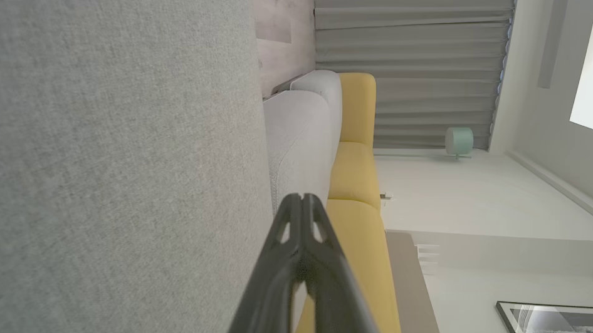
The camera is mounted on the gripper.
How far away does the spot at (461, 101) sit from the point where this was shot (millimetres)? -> 3280
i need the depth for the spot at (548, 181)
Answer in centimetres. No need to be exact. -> 255
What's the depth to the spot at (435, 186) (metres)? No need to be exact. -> 2.58
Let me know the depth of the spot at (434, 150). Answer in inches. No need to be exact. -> 137
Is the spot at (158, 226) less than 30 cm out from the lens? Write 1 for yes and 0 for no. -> 1
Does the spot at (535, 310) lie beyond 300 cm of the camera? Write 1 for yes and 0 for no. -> 0
